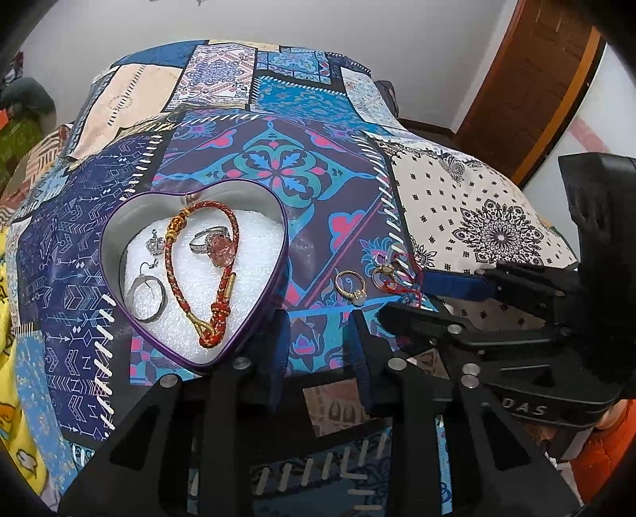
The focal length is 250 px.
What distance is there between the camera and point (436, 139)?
5.560ft

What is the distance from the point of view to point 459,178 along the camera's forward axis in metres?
0.255

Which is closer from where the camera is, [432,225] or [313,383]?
[313,383]

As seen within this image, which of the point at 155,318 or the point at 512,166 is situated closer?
the point at 155,318

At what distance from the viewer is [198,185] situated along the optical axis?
14.9cm

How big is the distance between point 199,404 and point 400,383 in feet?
0.209

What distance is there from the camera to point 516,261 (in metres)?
0.175

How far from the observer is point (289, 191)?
0.167 metres

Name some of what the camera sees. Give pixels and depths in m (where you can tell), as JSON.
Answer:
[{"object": "red-gold braided bracelet", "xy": [223, 278]}, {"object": "gold ring", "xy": [350, 286]}, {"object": "silver ring", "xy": [145, 296]}, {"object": "wooden door", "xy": [537, 80]}, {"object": "pink-stone ring", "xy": [217, 245]}, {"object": "small charm", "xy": [155, 245], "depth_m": 0.108}]

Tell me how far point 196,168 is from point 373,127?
37.8 cm

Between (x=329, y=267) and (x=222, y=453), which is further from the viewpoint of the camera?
(x=329, y=267)

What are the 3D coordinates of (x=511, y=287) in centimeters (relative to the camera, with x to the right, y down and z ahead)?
(12.5, 2.0, 12.1)

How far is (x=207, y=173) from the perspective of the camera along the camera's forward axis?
156mm

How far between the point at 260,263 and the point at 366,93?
0.624 metres

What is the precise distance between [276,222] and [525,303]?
0.161m

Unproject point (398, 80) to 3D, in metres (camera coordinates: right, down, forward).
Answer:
(0.543, -1.203, 1.288)

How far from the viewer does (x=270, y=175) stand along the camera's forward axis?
17.0 centimetres

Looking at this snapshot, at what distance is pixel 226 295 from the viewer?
101 mm
